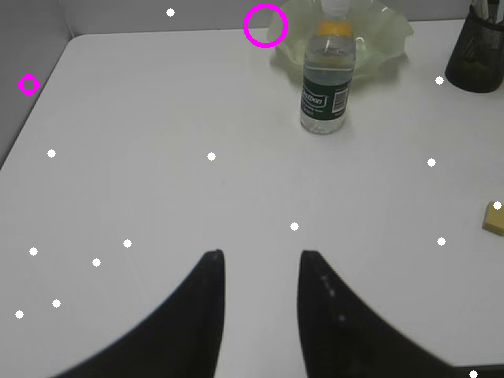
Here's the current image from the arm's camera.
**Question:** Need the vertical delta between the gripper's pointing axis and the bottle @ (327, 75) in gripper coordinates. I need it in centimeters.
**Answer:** 2.1 centimeters up

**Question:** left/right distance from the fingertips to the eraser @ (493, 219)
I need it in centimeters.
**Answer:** 24.2 centimeters to the right

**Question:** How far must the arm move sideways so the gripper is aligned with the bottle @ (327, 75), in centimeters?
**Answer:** 8.1 centimeters to the right

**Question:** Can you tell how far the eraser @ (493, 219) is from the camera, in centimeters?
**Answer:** 39.9 centimeters

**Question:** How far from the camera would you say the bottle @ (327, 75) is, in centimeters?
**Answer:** 44.0 centimeters

